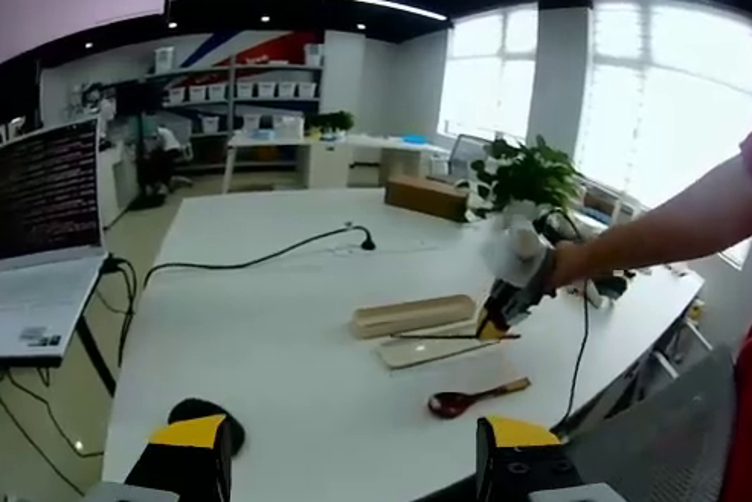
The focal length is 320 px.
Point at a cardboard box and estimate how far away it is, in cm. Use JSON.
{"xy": [406, 193], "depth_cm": 115.2}
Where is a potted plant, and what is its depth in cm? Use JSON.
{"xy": [525, 182], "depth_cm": 102.7}
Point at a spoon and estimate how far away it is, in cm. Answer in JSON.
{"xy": [447, 406], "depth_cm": 38.7}
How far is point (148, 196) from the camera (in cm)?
358.4
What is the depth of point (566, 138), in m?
2.37
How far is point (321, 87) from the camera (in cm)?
510.9
